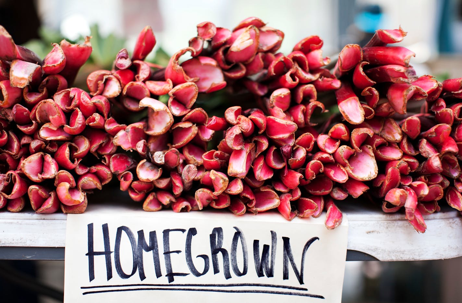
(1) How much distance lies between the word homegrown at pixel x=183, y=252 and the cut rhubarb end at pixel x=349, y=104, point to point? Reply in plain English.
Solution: The word homegrown at pixel x=183, y=252 and the cut rhubarb end at pixel x=349, y=104 are 22.1 centimeters apart.
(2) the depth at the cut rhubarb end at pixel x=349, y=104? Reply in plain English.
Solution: Relative to the camera, the cut rhubarb end at pixel x=349, y=104 sits at a depth of 45.6 centimeters.
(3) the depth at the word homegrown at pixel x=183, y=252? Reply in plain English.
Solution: In camera coordinates, the word homegrown at pixel x=183, y=252 has a depth of 46.8 centimeters.
